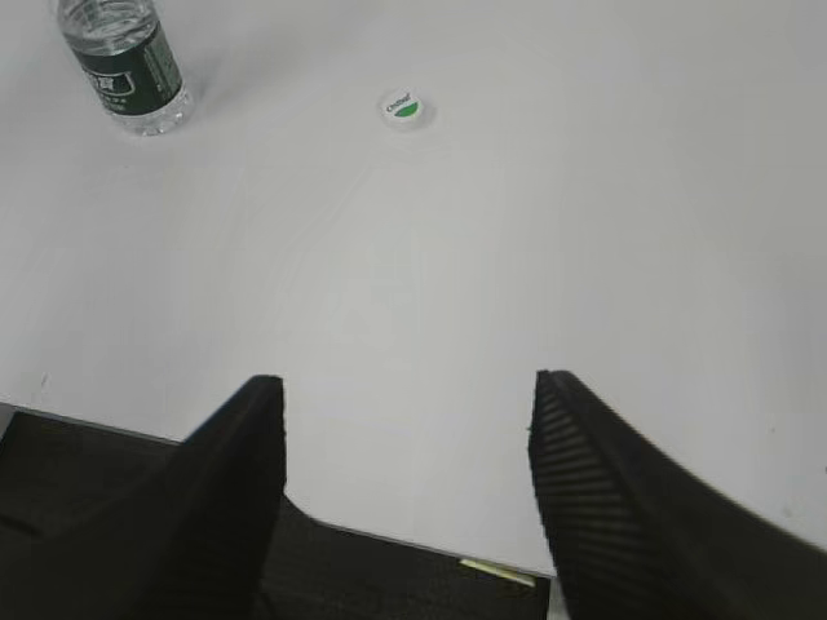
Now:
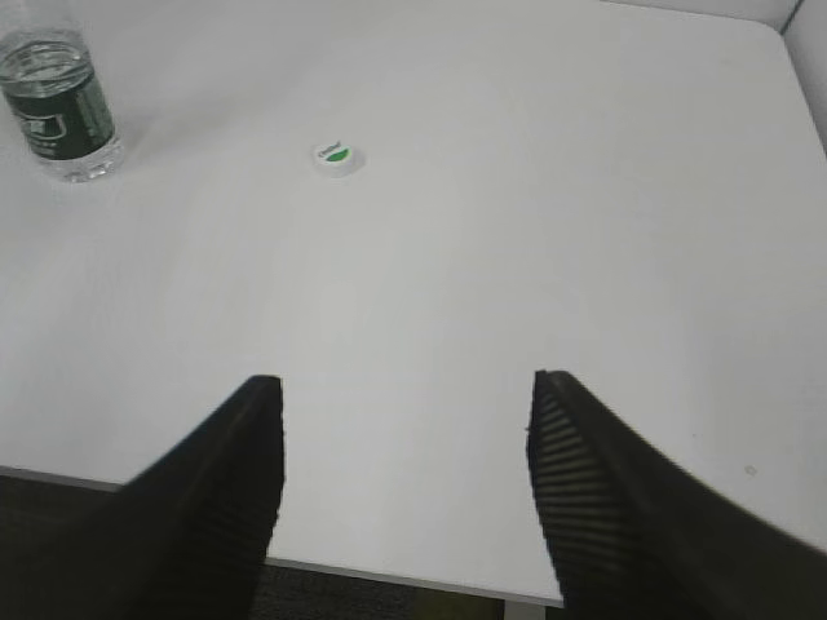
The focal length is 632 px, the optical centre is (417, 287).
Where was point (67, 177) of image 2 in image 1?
[138, 131]
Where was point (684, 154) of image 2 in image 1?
[789, 112]
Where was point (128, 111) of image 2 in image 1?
[195, 56]
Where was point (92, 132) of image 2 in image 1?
[160, 87]
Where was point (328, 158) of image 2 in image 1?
[397, 112]
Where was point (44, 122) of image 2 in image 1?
[113, 79]
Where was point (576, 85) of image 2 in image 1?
[673, 25]
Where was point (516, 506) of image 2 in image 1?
hidden
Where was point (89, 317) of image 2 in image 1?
[164, 281]
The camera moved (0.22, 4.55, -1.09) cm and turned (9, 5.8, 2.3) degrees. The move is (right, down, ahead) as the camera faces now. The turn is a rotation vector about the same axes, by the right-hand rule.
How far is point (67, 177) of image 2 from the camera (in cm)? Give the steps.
Match in image 1: (138, 131)
Lens distortion: small
Corrected for the turn = (138, 131) rotated by (-9, -5.8, -2.3) degrees = (62, 241)
Parallax in y = 241 - 177 = 64 px
Pixels from centre = 241 - 287 = -46 px
Depth = (focal length · move down - pixels from centre · move ahead) / parallax = (632 · 4.55 - (-46) · (-1.09)) / 64 = (2875.6 - 50.14) / 64 = 2825.46 / 64 = 44.1 cm
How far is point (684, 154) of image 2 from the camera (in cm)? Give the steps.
Match in image 1: (789, 112)
Lens distortion: small
Corrected for the turn = (789, 112) rotated by (-9, -5.8, -2.3) degrees = (693, 209)
Parallax in y = 209 - 154 = 55 px
Pixels from centre = 209 - 287 = -78 px
Depth = (focal length · move down - pixels from centre · move ahead) / parallax = (632 · 4.55 - (-78) · (-1.09)) / 55 = (2875.6 - 85.02) / 55 = 2790.58 / 55 = 50.7 cm
